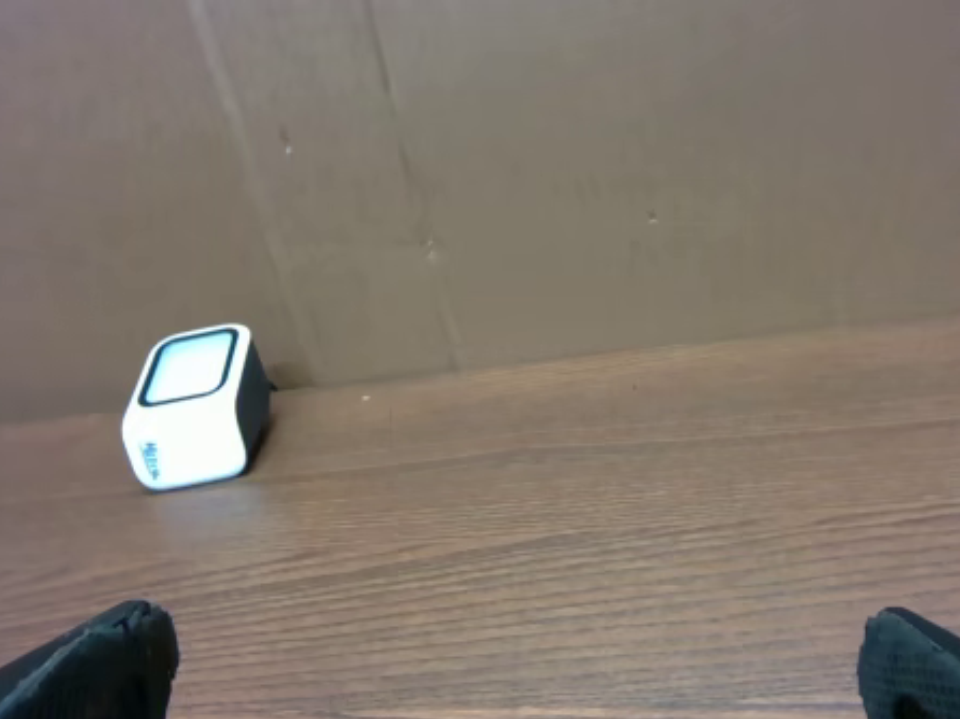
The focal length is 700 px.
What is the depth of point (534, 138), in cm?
56.4
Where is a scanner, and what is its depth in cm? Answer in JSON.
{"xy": [192, 403], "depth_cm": 53.2}
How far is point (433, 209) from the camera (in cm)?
59.9
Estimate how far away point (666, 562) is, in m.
0.37
